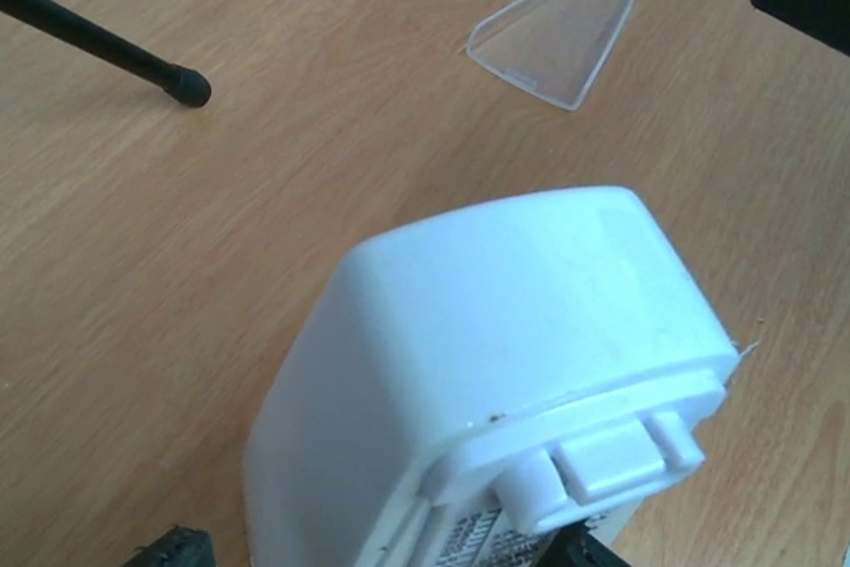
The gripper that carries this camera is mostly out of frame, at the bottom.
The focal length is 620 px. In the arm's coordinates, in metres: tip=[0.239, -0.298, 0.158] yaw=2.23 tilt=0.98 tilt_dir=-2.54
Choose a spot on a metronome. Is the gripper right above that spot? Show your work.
Metronome: pixel (491, 351)
Where the gripper would land: (378, 565)
Offset right in the image ≈ 0.006 m
Offset up in the image ≈ 0.012 m
Image right, in the arm's axes = (cos(yaw), sin(yaw)) = (cos(2.23), sin(2.23)) = (-0.612, 0.790)
Image up, in the arm's axes = (-sin(yaw), cos(yaw)) = (-0.790, -0.612)
Move = offset right × image right + offset up × image up = 0.006 × (-0.612, 0.790) + 0.012 × (-0.790, -0.612) = (-0.013, -0.003) m
Target = tip + move = (0.239, -0.298) + (-0.013, -0.003) = (0.226, -0.301) m
Distance to move = √((-0.013)² + (-0.003)²) = 0.013 m
Lined up (within 0.02 m)? 0.013 < 0.02, so yes
